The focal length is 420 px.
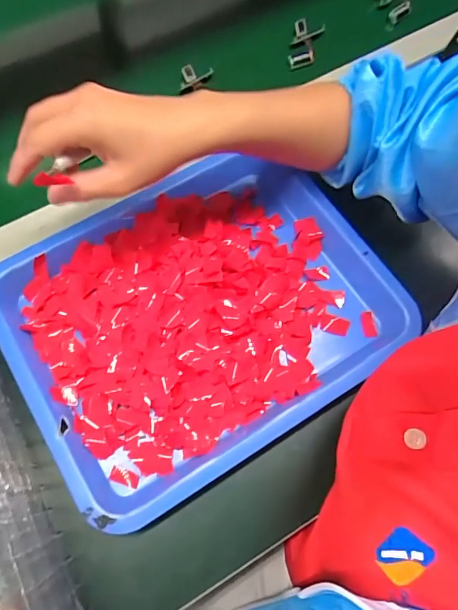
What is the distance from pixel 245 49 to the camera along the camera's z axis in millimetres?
697

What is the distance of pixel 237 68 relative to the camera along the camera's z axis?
0.742 meters

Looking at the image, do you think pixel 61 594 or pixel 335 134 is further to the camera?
pixel 335 134

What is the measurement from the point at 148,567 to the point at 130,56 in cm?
153.6

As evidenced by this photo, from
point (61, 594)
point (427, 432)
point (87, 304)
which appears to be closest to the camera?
point (427, 432)

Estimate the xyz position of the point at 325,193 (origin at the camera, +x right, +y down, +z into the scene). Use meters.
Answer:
(0.094, -0.108, 0.428)

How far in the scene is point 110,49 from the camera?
1.351 metres

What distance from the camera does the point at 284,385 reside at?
375 millimetres

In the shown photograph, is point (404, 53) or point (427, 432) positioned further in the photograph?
point (404, 53)

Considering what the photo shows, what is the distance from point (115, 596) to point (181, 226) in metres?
0.329

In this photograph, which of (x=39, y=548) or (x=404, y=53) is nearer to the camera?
(x=39, y=548)

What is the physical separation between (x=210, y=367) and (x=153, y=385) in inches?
2.05

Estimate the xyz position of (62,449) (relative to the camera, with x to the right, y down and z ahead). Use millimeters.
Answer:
(-132, 115, 322)

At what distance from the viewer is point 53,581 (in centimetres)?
26.8

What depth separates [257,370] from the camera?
14.60 inches

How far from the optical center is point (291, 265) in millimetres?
421

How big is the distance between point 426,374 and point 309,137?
0.203 m

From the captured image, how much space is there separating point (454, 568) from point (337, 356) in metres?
0.216

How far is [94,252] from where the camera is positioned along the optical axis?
1.322 ft

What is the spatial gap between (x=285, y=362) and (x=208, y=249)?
12.8 cm

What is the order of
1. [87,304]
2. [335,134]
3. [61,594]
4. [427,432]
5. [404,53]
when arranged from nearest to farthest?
1. [427,432]
2. [61,594]
3. [335,134]
4. [87,304]
5. [404,53]

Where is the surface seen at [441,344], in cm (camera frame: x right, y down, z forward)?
(12.9, 2.5, 27.0)

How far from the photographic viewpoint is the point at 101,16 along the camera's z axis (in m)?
1.170
